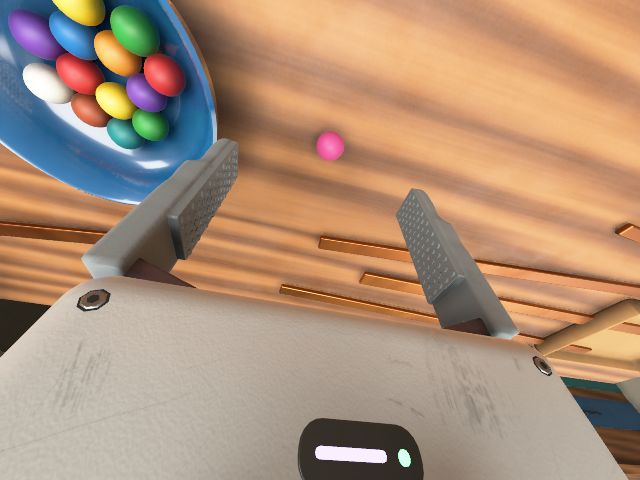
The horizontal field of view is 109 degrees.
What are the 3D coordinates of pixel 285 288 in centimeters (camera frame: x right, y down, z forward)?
(-4.7, 6.7, 31.6)

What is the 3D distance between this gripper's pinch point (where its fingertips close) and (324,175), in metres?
0.072

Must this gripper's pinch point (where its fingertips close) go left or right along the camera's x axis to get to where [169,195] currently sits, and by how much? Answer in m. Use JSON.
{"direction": "left", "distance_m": 0.056}

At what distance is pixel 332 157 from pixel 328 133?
0.057ft

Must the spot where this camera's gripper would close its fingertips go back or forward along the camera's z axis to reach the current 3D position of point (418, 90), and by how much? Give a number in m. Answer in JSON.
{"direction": "forward", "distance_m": 0.022}

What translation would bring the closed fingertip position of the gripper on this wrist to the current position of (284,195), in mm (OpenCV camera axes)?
(-38, -8, 83)

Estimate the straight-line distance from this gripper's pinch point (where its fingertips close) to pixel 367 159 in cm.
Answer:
7.6

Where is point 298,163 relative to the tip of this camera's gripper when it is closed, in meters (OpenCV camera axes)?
(-0.022, -0.032, 0.061)

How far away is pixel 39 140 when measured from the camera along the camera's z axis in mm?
158

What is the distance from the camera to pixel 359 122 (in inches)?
7.04

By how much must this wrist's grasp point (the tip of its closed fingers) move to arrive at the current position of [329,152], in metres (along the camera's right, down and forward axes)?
(0.004, -0.031, 0.032)

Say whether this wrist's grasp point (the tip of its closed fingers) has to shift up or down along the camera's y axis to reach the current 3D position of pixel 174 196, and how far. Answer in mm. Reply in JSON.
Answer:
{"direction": "down", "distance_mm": 20}

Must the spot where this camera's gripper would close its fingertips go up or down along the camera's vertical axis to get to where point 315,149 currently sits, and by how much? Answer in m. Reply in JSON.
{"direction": "up", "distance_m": 0.041}

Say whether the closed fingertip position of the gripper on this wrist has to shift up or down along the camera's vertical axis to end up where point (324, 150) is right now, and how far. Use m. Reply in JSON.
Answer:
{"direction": "up", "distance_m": 0.032}

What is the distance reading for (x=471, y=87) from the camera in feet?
0.530

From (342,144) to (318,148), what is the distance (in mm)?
19

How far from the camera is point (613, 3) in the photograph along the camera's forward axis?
0.435 ft

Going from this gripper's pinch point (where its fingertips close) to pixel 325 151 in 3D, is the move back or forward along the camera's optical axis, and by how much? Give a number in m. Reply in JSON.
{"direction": "forward", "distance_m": 0.032}

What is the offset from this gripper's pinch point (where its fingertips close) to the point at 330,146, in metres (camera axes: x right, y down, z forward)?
(0.005, -0.034, 0.030)
